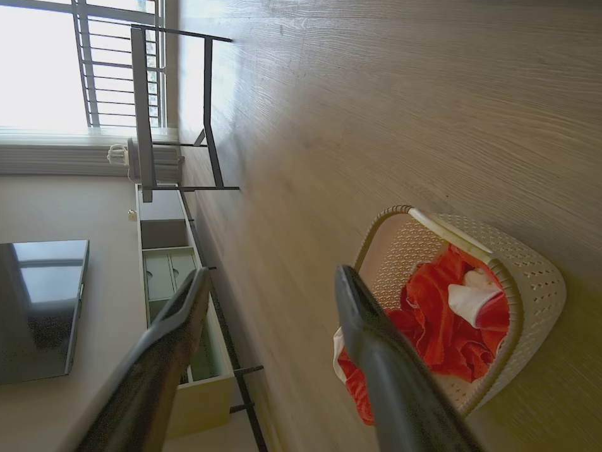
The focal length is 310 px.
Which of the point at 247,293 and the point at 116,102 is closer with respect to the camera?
the point at 247,293

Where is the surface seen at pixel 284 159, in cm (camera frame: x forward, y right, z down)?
(106.5, -5.7, -22.4)

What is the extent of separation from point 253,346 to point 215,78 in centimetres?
150.9

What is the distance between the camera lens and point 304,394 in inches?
42.70

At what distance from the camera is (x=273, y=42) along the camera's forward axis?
107.0 centimetres

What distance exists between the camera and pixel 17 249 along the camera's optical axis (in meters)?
2.059

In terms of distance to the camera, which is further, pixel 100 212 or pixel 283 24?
pixel 100 212

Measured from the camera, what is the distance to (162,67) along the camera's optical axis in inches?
123.43

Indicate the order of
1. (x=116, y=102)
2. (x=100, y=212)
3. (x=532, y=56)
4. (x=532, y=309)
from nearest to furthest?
(x=532, y=309) → (x=532, y=56) → (x=100, y=212) → (x=116, y=102)

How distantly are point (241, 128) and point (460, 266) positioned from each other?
122.8 cm

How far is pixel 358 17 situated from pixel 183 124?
9.051ft

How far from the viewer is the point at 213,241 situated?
7.163ft

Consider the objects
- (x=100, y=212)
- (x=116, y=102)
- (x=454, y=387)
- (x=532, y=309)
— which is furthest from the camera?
(x=116, y=102)

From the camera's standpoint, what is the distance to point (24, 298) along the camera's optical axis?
68.52 inches

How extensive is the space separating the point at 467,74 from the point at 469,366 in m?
0.420

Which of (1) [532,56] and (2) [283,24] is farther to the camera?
(2) [283,24]

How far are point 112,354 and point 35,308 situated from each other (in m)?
0.578

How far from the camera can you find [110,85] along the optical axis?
3.155 metres

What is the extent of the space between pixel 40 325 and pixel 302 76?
192.0 centimetres

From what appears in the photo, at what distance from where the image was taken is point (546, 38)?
393 mm

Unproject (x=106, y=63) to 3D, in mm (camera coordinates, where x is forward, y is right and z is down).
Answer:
(3040, -2025, -1700)

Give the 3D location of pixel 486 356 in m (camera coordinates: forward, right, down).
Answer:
(0.422, 0.236, 0.168)

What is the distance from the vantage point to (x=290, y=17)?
3.088 feet
